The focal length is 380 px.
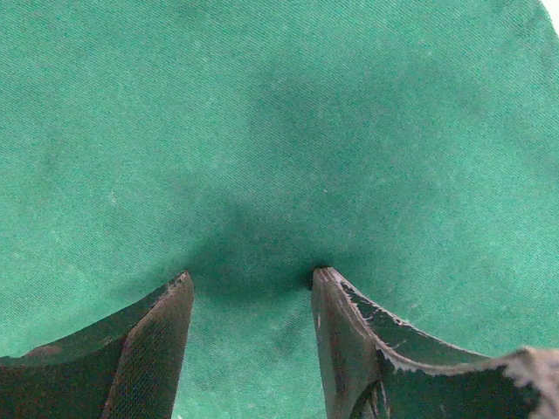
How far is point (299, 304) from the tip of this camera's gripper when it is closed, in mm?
22

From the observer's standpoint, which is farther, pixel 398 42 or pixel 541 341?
pixel 541 341

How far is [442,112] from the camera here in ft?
0.459

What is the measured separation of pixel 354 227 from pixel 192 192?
6.4 centimetres

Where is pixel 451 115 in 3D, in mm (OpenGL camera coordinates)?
(64, 35, -140)

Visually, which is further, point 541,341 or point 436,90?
point 541,341

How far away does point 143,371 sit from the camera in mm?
81

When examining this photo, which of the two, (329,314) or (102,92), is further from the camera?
(102,92)

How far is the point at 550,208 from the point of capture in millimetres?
148

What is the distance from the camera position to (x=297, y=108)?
0.455ft

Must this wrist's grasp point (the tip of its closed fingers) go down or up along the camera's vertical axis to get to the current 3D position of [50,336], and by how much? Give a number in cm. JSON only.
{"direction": "down", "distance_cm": 2.7}

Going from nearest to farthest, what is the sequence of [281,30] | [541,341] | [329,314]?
1. [329,314]
2. [281,30]
3. [541,341]

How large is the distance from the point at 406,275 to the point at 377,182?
4.0 centimetres

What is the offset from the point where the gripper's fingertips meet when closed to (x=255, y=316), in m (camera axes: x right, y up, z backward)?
(-0.001, -0.018, -0.005)

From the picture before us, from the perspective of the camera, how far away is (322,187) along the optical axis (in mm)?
144

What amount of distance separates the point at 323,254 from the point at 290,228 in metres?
0.017

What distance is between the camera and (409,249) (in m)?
0.150

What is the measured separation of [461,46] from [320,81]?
53 mm

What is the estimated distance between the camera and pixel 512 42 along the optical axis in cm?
13.6

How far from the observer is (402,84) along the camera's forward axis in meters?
0.138

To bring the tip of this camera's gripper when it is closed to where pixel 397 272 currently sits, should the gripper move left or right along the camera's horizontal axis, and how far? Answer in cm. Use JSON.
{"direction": "right", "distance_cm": 5.7}

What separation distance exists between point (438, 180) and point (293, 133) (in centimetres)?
5.9

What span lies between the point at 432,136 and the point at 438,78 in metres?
0.021

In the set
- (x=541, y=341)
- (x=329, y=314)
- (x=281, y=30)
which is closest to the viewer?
(x=329, y=314)

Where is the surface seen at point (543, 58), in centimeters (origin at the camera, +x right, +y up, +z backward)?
(9.8, 5.6, -13.9)

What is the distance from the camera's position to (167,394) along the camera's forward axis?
0.100 meters

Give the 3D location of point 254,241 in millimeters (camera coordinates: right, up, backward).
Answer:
(-10, -13, -147)
